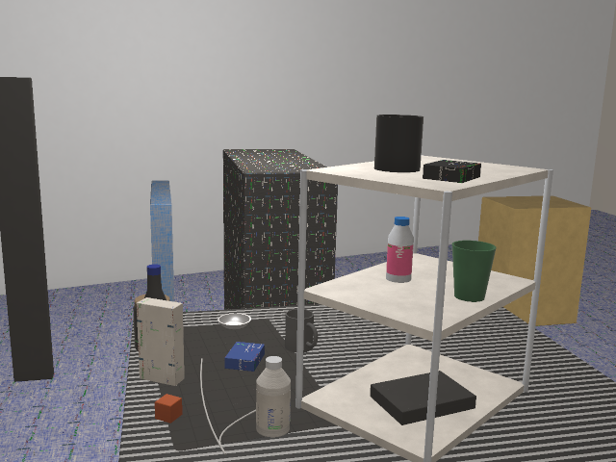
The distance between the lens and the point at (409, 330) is 1058 mm.
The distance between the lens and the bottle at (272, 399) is 1145 mm.
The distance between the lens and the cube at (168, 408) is 1194 mm.
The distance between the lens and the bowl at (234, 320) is 1701 mm.
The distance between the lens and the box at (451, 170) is 1061 mm.
